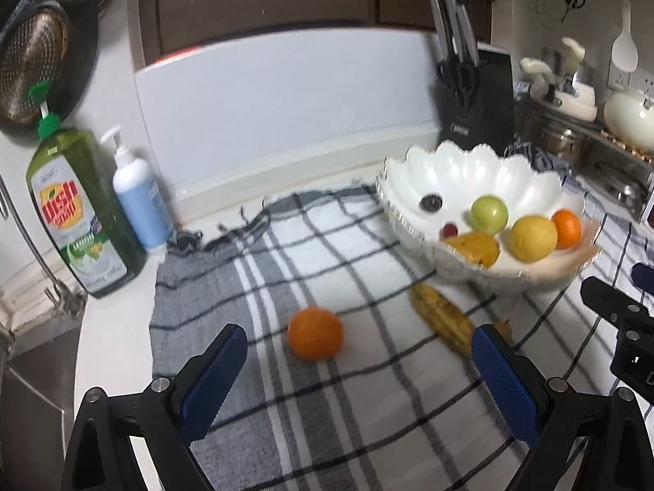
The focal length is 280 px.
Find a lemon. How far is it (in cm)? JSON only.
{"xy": [533, 238], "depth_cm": 26.1}
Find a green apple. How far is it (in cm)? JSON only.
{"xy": [489, 215], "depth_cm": 30.6}
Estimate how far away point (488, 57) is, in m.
0.368
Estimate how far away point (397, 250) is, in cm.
32.3
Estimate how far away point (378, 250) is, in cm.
32.4
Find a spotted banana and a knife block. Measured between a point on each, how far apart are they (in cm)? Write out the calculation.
Spotted banana: pixel (441, 318), depth ≈ 22.3 cm
Knife block: pixel (477, 97), depth ≈ 40.1 cm
Difference in the image plane ≈ 34.5 cm
Depth difference = 40.1 − 22.3 = 17.8 cm
Straight-line distance = √(difference in the image plane² + depth difference²) = √(34.5² + 17.8²) = 38.8 cm
